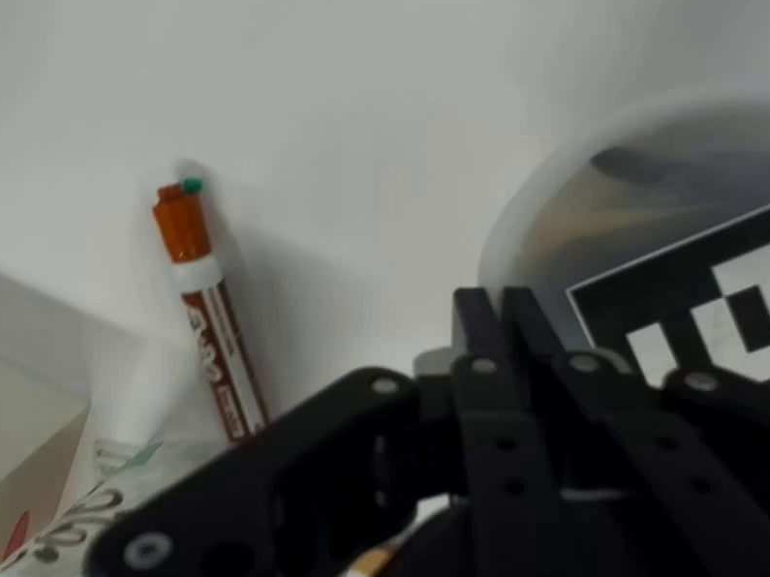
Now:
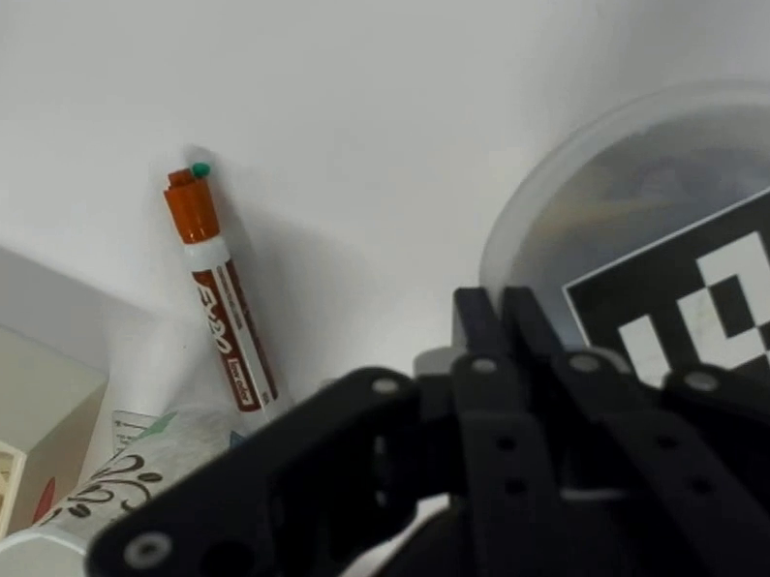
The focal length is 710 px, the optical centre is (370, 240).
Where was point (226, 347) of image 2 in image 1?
[216, 373]
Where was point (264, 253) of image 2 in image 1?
[258, 274]
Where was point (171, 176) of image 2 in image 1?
[161, 191]
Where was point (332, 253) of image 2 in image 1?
[330, 275]
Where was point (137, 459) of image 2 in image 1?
[115, 495]
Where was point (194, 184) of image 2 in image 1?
[185, 200]
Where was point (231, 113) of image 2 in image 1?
[226, 126]
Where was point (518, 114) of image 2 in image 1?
[530, 132]
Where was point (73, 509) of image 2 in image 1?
[39, 552]
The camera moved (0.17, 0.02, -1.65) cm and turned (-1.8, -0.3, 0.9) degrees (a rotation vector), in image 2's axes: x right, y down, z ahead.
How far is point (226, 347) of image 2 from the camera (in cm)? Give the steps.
In image 1: (216, 373)
Lens distortion: small
Without the rotation = (216, 373) rotated by (1.8, 0.3, -0.9) degrees = (223, 352)
Shift in y = 352 - 347 = 5 px, too small to triangulate
Depth ~ 29.9 cm
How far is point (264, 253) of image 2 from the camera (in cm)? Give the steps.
In image 1: (258, 274)
Lens distortion: small
Without the rotation = (258, 274) rotated by (1.8, 0.3, -0.9) degrees = (262, 253)
Shift in x = 262 - 264 = -2 px, too small to triangulate
Depth ~ 30.0 cm
